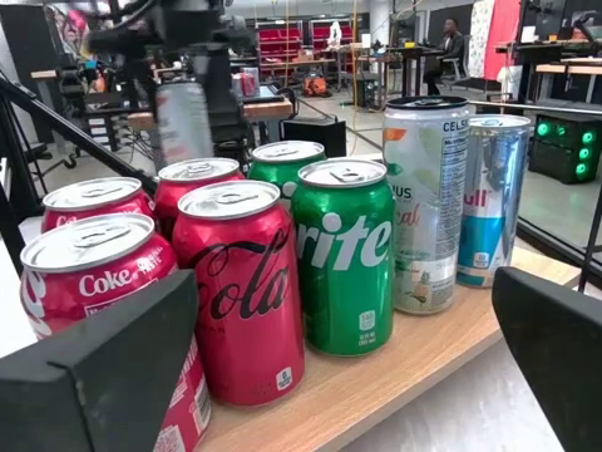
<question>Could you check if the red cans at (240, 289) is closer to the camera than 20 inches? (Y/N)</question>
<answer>Y</answer>
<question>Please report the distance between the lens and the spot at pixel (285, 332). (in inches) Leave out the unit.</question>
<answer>9.2</answer>
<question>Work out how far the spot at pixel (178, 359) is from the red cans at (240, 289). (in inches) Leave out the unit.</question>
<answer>4.5</answer>
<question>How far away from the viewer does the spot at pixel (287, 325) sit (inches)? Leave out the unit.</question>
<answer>9.2</answer>
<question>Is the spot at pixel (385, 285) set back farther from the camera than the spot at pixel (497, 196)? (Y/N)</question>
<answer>N</answer>
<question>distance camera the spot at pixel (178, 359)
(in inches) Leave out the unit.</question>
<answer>3.8</answer>
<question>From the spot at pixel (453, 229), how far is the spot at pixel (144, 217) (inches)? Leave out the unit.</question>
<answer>8.2</answer>
